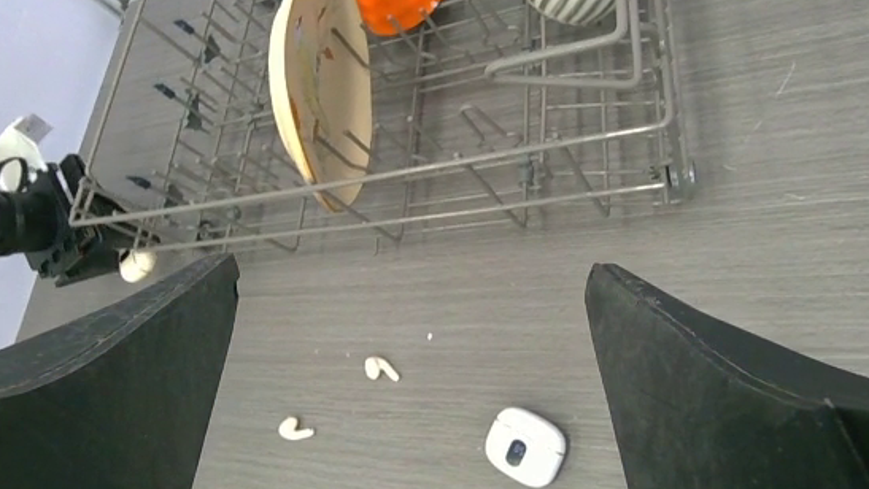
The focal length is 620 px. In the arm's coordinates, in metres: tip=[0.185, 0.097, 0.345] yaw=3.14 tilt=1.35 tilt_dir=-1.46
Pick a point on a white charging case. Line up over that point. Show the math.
White charging case: pixel (525, 446)
Spot straight below the gripper: (647, 421)
Offset right in the picture ≈ -0.079 m
Offset up in the picture ≈ -0.014 m
Picture right, in the arm's axes = (cos(yaw), sin(yaw)) = (cos(3.14), sin(3.14)) = (-1.000, 0.002)
Picture up, in the arm's axes = (-sin(yaw), cos(yaw)) = (-0.002, -1.000)
Move = offset right × picture right + offset up × picture up = -0.079 × (-1.000, 0.002) + (-0.014) × (-0.002, -1.000) = (0.079, 0.014) m
Target = tip + move = (0.185, 0.097) + (0.079, 0.014) = (0.264, 0.111) m
Length of the move = √(0.079² + 0.014²) = 0.080 m
Already lined up (within 0.02 m)? 0.080 ≥ 0.02, so no
